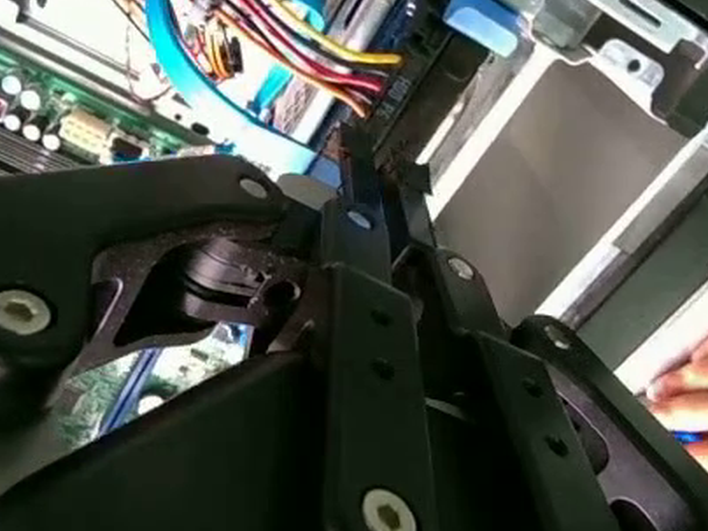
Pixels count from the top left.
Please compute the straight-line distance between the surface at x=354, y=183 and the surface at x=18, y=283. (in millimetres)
roughly 76 mm
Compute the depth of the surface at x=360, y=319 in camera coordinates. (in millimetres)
Maybe 91 mm.
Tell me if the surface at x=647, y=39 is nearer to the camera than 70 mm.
no
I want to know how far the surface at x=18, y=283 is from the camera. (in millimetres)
It's 71 mm away.
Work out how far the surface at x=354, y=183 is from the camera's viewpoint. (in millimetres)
135 mm from the camera.
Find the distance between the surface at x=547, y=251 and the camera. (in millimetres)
237 mm, roughly.
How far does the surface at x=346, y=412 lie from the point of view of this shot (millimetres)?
I'd say 75 mm.
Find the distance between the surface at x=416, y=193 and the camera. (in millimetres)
That's 151 mm.
